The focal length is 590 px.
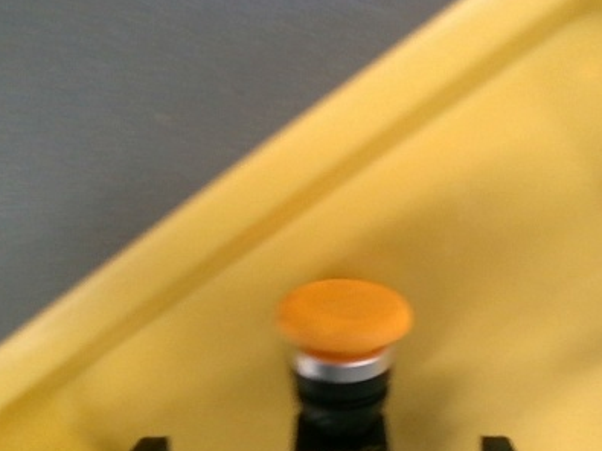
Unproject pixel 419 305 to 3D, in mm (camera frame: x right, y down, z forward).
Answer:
(38, 26, 187)

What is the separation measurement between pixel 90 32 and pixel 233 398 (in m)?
0.122

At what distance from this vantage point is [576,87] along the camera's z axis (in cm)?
16.5

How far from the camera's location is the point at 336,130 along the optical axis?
147 mm

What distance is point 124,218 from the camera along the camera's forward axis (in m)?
0.187

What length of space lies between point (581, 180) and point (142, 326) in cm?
14.5

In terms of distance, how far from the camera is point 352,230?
181 millimetres

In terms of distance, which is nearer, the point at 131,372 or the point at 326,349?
the point at 326,349

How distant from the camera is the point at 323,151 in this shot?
14.9 cm

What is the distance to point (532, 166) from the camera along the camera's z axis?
172 millimetres

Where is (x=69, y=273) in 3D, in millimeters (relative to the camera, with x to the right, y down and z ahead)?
(-73, 16, 194)

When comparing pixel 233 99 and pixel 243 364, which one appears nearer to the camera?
pixel 233 99

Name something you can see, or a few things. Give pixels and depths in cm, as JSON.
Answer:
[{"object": "round orange-yellow cap", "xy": [343, 319], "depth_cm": 15.9}]

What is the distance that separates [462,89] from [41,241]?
136mm

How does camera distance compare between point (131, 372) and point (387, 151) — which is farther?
point (131, 372)

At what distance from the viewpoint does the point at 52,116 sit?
180 millimetres

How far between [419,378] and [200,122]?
4.27 inches

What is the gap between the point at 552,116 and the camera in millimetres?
167
